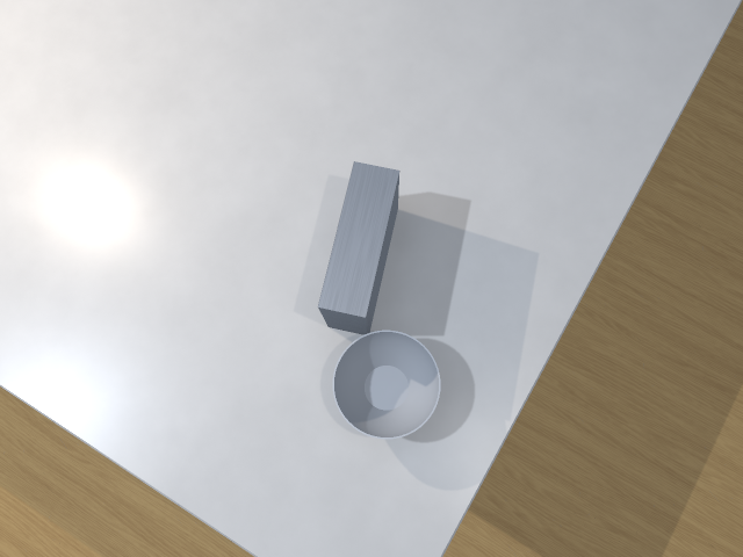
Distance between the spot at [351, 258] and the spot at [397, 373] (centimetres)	14
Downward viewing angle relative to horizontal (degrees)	76
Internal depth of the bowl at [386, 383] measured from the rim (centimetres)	5
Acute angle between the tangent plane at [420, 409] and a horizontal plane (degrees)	60
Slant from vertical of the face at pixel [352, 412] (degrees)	27
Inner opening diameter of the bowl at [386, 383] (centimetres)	9
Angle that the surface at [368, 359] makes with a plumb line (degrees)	36
